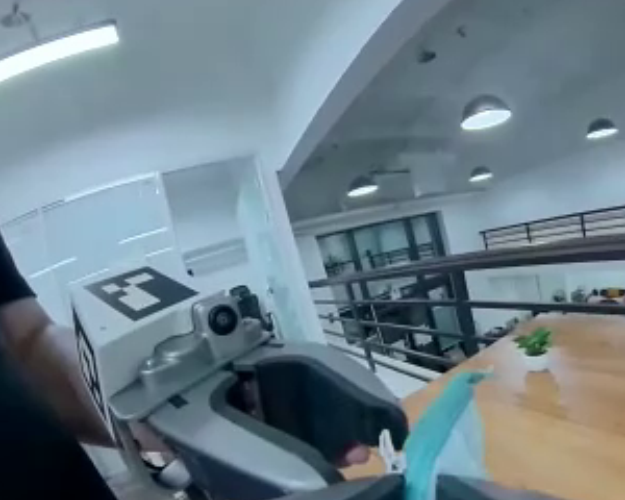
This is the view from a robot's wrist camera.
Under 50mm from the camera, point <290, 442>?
no
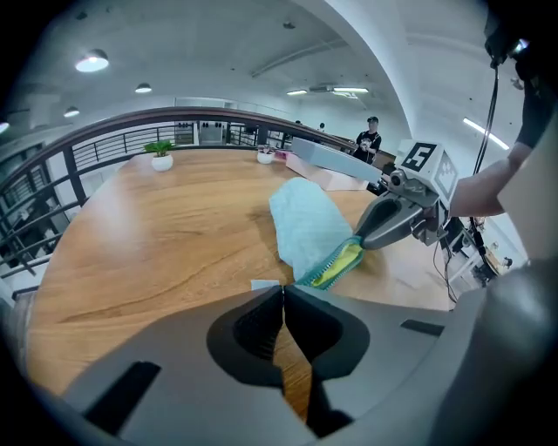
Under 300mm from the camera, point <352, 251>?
yes
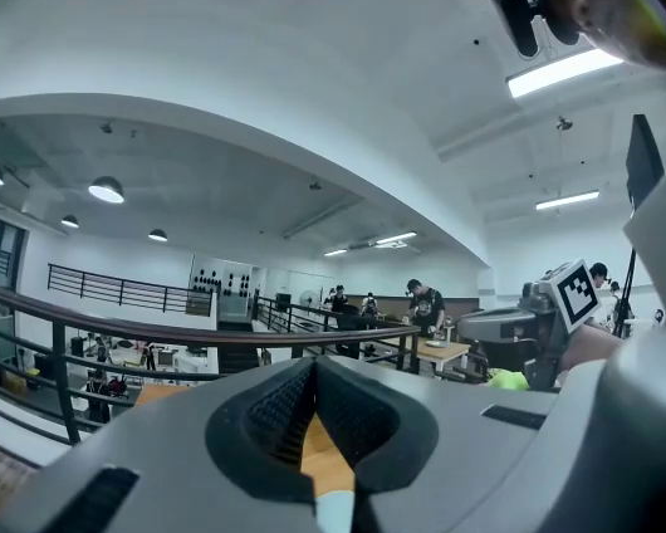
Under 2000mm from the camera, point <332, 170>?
yes
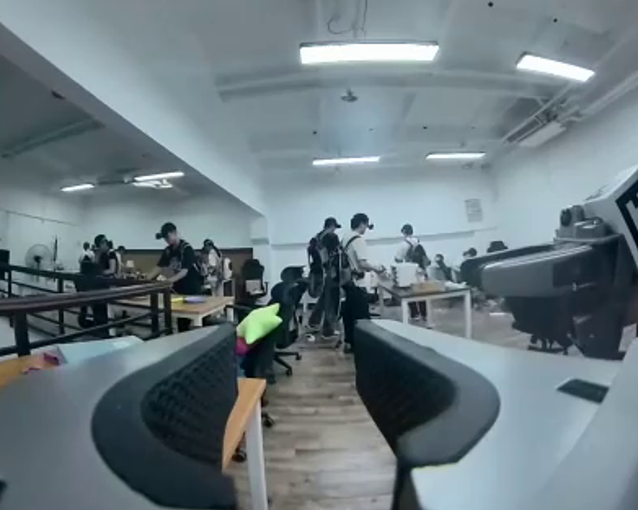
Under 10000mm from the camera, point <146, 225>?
yes
